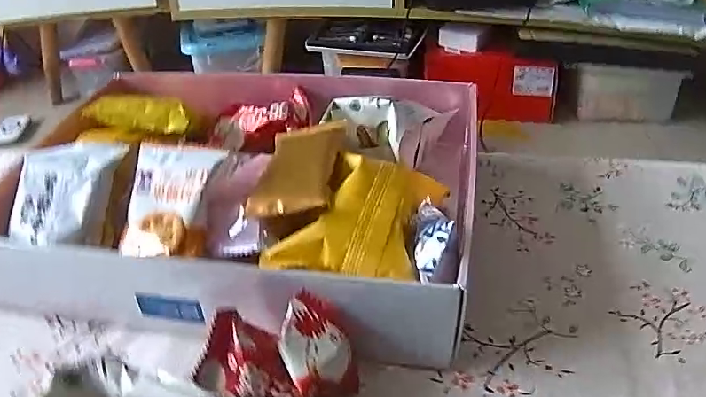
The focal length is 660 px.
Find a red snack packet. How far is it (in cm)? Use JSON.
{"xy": [315, 345], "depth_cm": 25.3}
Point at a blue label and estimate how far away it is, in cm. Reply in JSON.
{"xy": [152, 305], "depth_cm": 28.9}
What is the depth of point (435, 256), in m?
0.268
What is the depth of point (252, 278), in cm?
26.4
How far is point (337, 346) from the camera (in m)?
0.255
